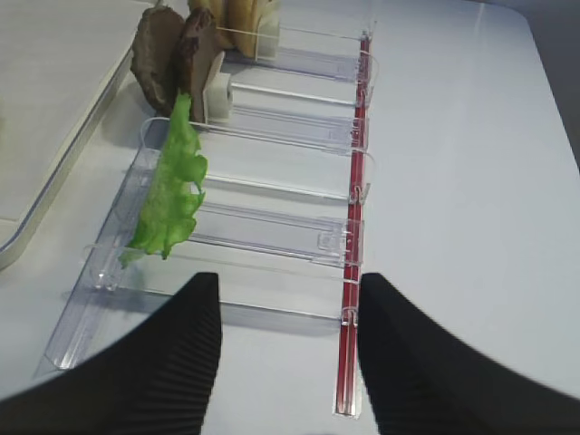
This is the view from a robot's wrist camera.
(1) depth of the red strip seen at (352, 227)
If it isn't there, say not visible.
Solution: About 347 mm.
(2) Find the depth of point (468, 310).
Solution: About 315 mm.
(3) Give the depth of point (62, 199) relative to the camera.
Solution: About 337 mm.
